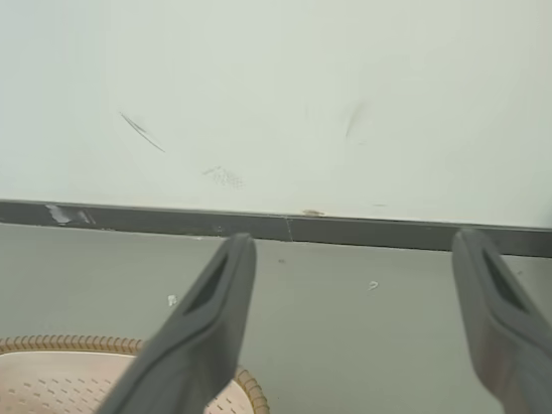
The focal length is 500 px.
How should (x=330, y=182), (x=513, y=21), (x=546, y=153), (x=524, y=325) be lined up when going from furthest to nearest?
(x=330, y=182), (x=546, y=153), (x=513, y=21), (x=524, y=325)

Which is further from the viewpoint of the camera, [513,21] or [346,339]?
[346,339]

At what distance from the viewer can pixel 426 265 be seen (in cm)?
57.5

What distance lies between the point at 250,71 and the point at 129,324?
0.325 metres

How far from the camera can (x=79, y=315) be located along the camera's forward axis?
628 mm

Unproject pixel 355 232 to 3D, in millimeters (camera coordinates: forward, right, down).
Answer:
(602, 97, 31)

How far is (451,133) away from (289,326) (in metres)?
0.268

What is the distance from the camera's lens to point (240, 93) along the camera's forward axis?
1.682 ft

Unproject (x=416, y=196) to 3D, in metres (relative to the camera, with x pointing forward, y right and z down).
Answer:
(0.537, 0.154, -0.011)

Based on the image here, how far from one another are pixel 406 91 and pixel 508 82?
0.088 meters

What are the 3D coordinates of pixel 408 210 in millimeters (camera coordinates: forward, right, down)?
(554, 150, 3)

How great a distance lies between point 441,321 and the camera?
1.691 ft

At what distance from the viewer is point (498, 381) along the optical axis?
0.077 m

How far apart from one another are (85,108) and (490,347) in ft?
1.912

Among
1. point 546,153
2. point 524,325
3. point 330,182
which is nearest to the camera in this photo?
point 524,325

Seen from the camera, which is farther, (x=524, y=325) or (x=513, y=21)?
(x=513, y=21)

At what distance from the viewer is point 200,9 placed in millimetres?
461

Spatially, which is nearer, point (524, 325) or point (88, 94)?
point (524, 325)

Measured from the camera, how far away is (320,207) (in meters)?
0.592

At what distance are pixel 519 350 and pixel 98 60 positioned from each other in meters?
0.541

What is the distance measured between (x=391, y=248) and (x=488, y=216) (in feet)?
0.406

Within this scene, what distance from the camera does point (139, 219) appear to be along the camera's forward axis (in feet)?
2.300

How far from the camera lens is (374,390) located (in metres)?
0.476
